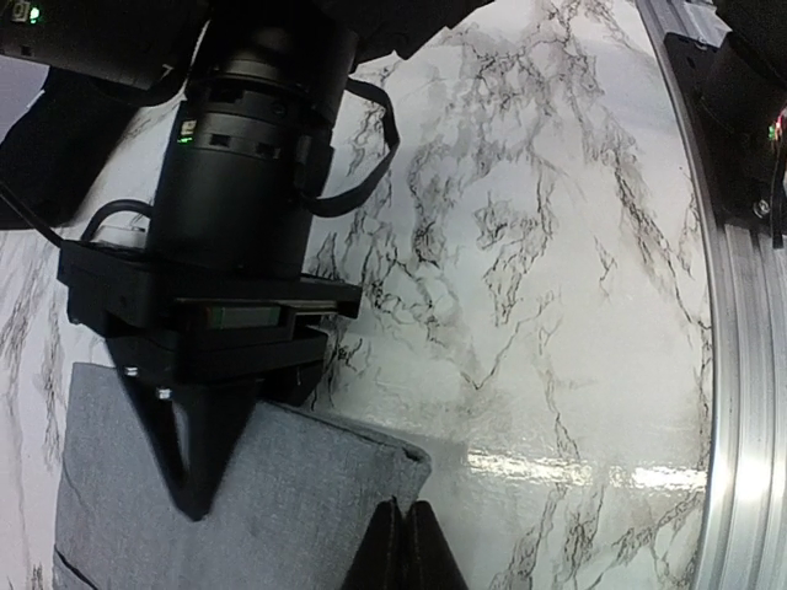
**What three-part shift, in the hand's frame, reaches the black garment at [55, 150]?**
27.7cm left, then 10.0cm up, then 20.2cm forward

**side-to-side offset of the grey cloth at [308, 478] from fingertips**
3.1cm left

